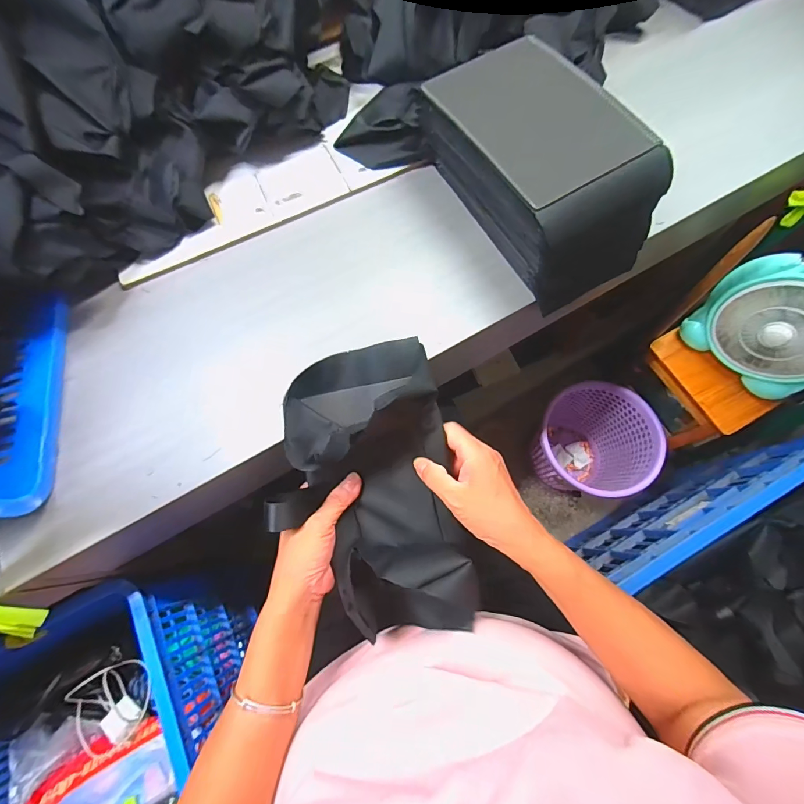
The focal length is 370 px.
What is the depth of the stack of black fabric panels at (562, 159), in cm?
44.8
